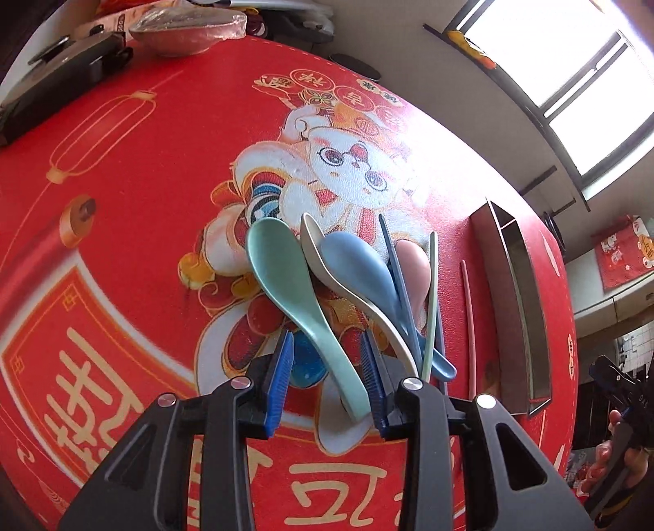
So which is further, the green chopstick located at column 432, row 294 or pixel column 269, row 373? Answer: the green chopstick located at column 432, row 294
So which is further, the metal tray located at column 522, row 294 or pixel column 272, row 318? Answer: the metal tray located at column 522, row 294
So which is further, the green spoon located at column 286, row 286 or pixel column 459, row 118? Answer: pixel column 459, row 118
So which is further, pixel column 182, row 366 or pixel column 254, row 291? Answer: pixel column 254, row 291
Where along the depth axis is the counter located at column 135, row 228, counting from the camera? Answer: Around 13.8 centimetres.
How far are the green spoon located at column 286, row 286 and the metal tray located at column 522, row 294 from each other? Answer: I get 32.9 centimetres.
